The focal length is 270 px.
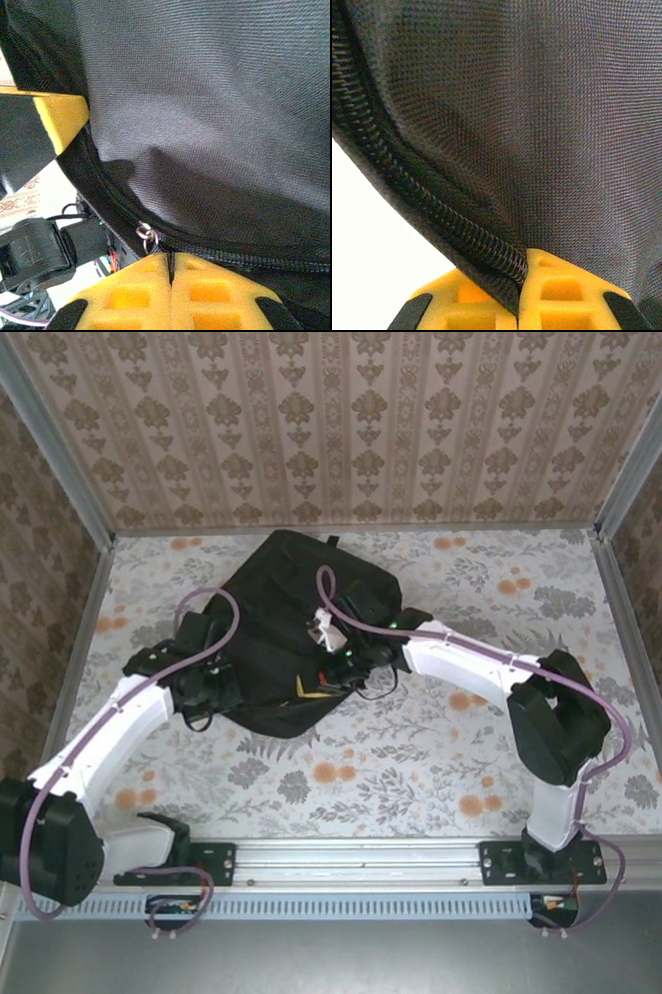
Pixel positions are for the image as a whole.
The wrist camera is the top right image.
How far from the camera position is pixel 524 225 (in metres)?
0.097

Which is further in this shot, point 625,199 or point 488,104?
point 625,199

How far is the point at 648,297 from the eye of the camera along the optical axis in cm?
12.0

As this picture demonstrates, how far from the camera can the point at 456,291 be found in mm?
68

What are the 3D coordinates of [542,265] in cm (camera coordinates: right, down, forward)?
(1.3, 3.0, 7.8)

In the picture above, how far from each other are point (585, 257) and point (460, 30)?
9.2 centimetres

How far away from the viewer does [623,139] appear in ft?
0.340

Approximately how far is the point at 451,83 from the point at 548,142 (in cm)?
4.0

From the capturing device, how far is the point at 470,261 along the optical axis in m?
0.067

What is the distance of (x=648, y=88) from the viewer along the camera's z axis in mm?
106

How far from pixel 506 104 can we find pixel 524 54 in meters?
0.018

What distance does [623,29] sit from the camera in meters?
0.098

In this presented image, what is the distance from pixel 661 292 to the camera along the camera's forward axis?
12.1cm

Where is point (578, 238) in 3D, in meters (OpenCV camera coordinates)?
(0.032, 0.029, 0.102)

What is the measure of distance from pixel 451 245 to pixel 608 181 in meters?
0.067

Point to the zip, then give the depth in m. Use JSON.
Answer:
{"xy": [393, 172], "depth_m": 0.060}

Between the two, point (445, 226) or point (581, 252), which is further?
point (581, 252)
